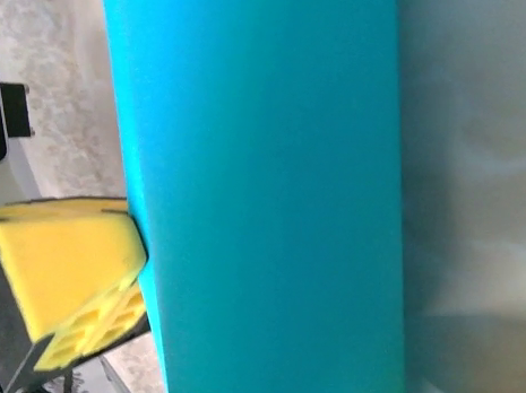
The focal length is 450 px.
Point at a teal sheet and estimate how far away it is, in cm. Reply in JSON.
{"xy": [255, 80], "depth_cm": 6.5}
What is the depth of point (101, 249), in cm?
12.1
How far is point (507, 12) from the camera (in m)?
0.061
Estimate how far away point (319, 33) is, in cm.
6.5
